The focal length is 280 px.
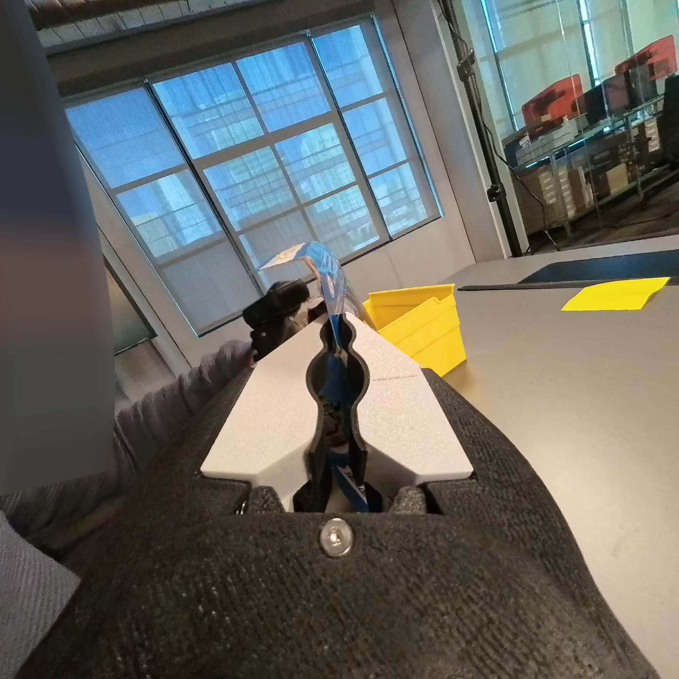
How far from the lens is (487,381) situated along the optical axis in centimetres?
31.7

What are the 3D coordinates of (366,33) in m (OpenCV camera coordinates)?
(0.272, -3.078, 2.862)

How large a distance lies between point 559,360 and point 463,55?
795mm

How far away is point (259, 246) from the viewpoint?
2795 mm

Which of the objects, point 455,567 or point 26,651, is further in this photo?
point 26,651

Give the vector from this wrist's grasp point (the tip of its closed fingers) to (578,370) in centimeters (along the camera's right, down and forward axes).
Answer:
(22.8, 4.3, 11.7)

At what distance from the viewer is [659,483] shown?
164 mm

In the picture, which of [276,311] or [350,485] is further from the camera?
[276,311]

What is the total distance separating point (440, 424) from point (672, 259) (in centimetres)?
52.2

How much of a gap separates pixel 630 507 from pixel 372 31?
4.203 m

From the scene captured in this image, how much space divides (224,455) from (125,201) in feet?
10.462

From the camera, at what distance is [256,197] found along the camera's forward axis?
2.739m

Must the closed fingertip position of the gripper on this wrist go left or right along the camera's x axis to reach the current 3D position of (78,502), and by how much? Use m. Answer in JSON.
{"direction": "left", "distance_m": 0.293}

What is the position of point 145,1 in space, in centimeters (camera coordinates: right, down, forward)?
(-116.8, -203.7, 171.5)

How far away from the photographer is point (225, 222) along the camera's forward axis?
267.3 cm

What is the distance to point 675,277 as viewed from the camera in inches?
13.14

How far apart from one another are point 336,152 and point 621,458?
339.8 cm

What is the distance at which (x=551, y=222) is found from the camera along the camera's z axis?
311.7cm

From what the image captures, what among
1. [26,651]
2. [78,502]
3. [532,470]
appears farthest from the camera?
[78,502]

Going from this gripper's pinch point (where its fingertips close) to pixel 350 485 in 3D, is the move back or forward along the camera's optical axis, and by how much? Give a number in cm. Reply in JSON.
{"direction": "forward", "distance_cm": 9.3}

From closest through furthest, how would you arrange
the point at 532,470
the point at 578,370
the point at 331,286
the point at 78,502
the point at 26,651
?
the point at 532,470 → the point at 331,286 → the point at 26,651 → the point at 578,370 → the point at 78,502

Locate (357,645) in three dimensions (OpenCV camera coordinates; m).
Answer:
(0.002, 0.042, 0.039)

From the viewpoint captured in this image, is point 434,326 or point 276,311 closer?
point 276,311

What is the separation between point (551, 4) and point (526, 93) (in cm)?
104.5

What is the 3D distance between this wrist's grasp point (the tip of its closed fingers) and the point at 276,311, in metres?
0.133

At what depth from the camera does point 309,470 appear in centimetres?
7.3

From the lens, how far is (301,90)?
9.022 feet
